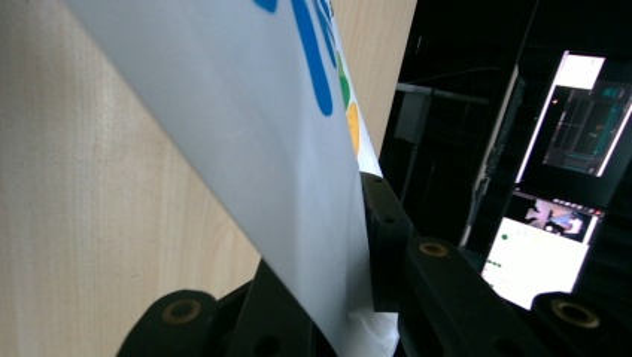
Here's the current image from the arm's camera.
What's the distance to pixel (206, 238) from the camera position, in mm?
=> 273 millimeters
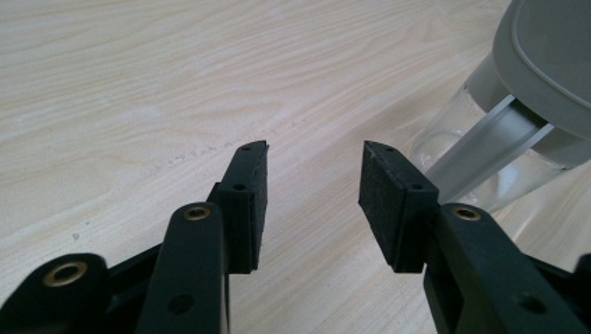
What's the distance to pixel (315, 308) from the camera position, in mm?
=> 156 millimeters
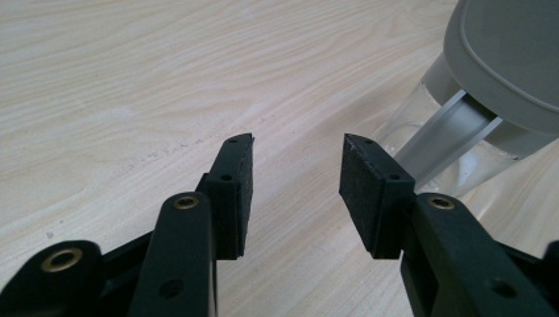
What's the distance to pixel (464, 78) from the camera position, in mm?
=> 128 millimeters
